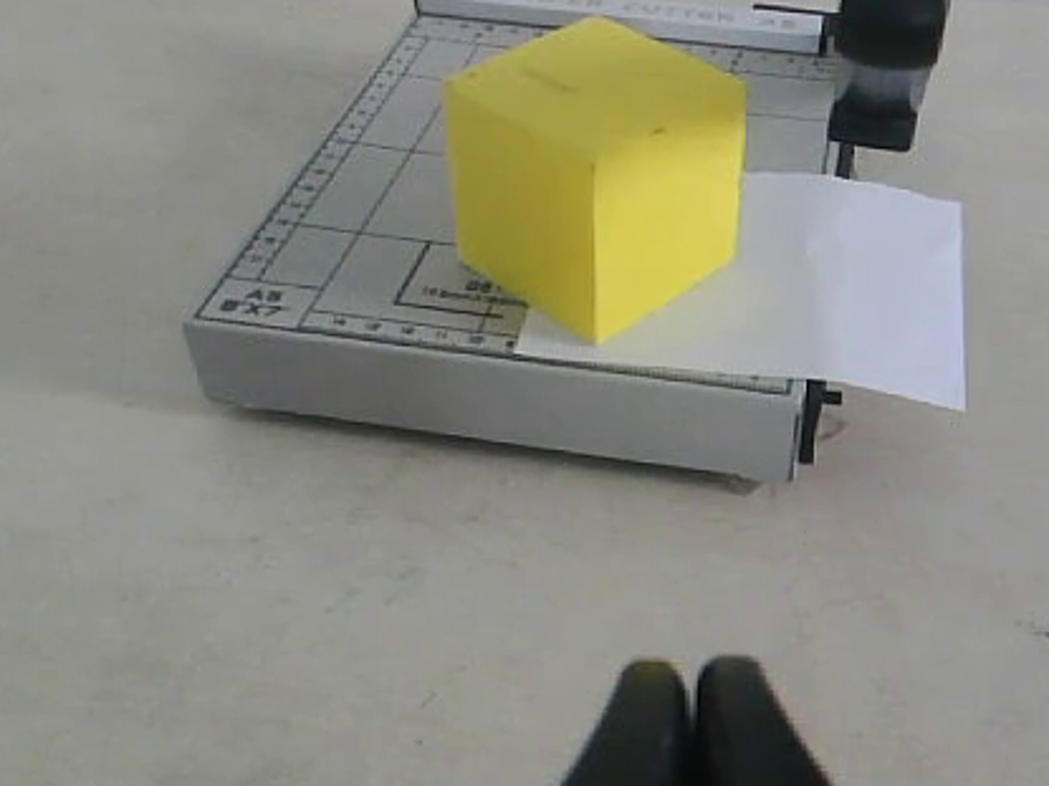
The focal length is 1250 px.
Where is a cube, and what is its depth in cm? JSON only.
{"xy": [595, 140], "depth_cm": 32.2}
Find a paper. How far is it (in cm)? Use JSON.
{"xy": [842, 279], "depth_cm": 38.2}
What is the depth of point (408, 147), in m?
0.432
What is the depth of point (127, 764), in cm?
29.6
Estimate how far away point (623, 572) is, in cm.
34.2
